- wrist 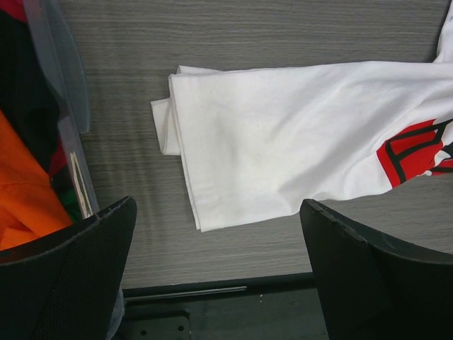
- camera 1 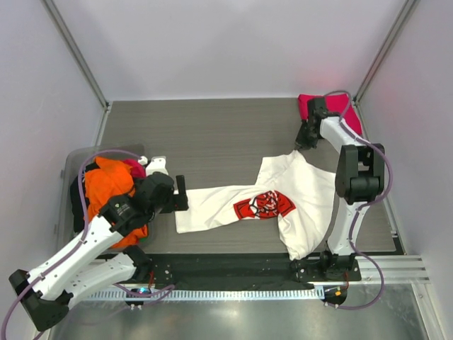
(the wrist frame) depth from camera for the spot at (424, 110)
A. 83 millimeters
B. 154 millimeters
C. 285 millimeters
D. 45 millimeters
C. 285 millimeters
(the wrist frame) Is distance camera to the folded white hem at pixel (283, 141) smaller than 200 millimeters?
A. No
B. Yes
A. No
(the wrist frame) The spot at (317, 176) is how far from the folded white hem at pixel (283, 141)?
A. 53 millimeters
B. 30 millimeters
A. 53 millimeters
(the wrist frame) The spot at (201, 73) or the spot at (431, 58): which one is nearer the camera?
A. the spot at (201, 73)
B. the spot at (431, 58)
A. the spot at (201, 73)
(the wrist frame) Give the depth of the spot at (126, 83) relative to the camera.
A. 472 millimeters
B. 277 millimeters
B. 277 millimeters
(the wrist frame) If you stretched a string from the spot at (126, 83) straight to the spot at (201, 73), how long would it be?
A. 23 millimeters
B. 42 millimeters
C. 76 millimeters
C. 76 millimeters
